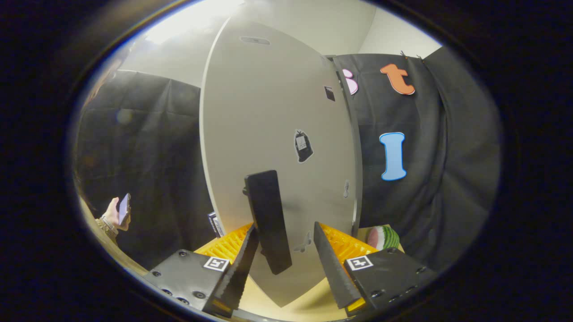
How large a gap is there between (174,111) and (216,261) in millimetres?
1006

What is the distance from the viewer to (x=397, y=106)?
58.3 cm

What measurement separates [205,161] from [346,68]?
3.455 ft

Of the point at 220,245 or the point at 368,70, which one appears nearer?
the point at 220,245

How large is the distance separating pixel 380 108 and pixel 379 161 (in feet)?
1.126

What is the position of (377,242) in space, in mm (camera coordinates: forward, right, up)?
(515, 413, -412)

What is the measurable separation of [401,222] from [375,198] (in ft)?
0.930

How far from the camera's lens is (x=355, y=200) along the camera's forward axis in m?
0.392

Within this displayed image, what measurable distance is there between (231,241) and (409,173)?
2.859 ft

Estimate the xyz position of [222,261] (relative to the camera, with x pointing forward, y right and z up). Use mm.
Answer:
(63, -41, -65)

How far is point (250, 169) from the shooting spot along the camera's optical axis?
0.473 feet

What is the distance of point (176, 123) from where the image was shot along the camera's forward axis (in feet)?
2.182

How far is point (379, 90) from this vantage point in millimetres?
623

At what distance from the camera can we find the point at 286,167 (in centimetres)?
18.3

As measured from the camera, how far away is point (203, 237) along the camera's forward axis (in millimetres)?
747

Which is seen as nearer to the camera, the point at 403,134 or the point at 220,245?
the point at 220,245

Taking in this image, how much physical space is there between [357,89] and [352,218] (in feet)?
2.653

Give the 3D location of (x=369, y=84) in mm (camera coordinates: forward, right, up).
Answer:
(648, 475, 563)

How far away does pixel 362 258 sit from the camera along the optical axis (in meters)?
0.063

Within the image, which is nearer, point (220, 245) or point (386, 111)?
point (220, 245)

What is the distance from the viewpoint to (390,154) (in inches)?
26.30
